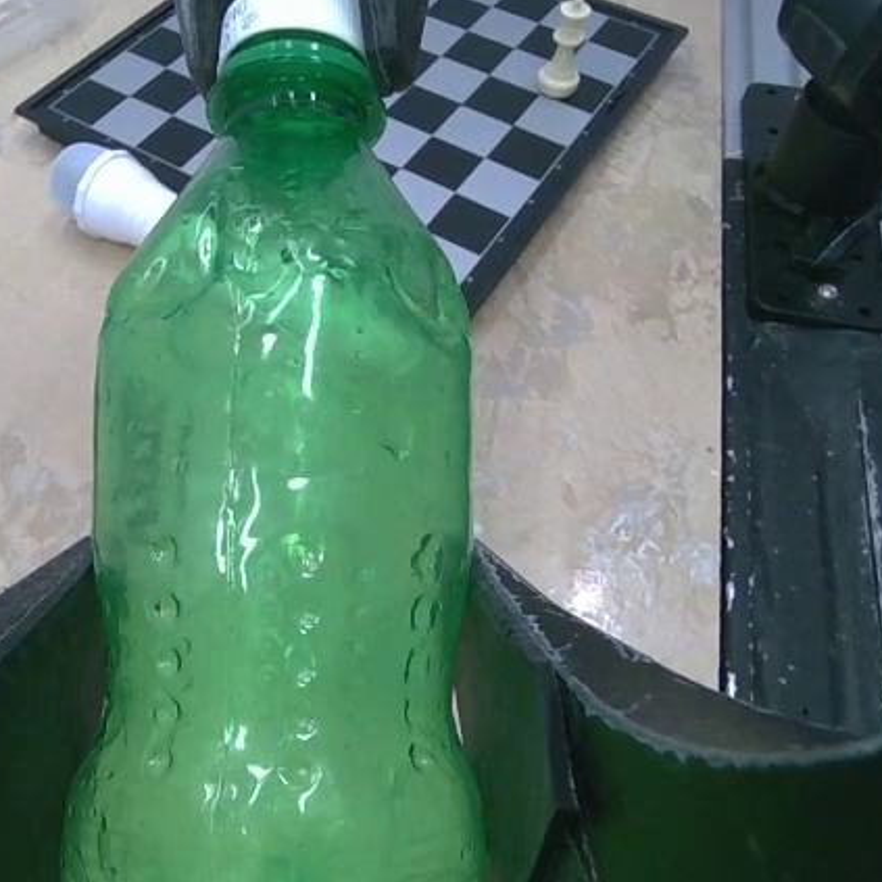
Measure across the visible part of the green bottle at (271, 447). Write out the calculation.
True size ≈ 5.5 cm
Edge pixels: (96, 447), (470, 447)
Size in the image = 470 − 96 = 374 px
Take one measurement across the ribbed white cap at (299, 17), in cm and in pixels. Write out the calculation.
True size ≈ 2.4 cm
Edge pixels: (223, 23), (360, 13)
Size in the image = √((360 − 223)² + (23 − 13)²) = 137 px
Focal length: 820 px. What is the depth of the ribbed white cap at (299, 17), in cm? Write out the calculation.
Distance = focal length × true size / size in the image = 820 × 2.4 / 137 = 14.4 cm
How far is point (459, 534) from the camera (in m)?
0.119
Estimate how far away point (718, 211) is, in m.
0.476
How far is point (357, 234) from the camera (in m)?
0.119
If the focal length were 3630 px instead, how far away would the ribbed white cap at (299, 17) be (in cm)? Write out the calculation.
Distance = focal length × true size / size in the image = 3630 × 2.4 / 137 = 63.6 cm
